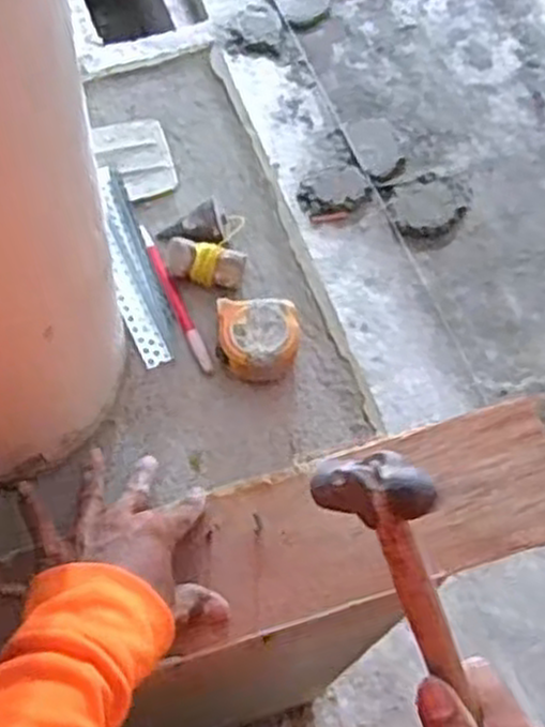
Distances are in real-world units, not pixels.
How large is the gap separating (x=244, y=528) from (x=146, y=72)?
44.8 centimetres

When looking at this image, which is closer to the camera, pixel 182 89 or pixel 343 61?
pixel 182 89

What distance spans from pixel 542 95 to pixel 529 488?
4.801ft

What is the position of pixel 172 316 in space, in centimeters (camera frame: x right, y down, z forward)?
(-8.1, -3.8, 69.3)

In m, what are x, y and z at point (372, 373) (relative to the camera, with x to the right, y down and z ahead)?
(0.180, 0.018, 1.601)

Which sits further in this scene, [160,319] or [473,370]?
[473,370]

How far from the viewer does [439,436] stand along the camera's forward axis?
655 mm

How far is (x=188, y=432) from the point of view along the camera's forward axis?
658mm

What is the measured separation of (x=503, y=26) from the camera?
197.9 centimetres

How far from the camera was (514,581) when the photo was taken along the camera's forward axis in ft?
4.904

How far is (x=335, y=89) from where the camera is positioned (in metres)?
1.887

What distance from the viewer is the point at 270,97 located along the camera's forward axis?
1.869 m

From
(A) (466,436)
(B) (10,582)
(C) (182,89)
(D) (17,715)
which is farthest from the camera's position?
(C) (182,89)

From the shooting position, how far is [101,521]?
21.12 inches

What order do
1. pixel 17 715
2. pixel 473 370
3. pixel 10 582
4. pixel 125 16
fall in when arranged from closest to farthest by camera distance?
pixel 17 715
pixel 10 582
pixel 473 370
pixel 125 16

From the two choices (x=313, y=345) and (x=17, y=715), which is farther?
(x=313, y=345)

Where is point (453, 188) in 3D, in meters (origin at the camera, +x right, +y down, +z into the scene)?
(0.361, -0.351, 1.781)

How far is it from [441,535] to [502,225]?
1.244 m

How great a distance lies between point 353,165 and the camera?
178.3 cm

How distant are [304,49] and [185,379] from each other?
142.3cm

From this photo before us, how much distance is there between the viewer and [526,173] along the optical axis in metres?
1.815

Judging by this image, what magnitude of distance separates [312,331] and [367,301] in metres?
1.007

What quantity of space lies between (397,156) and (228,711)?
112.5 centimetres
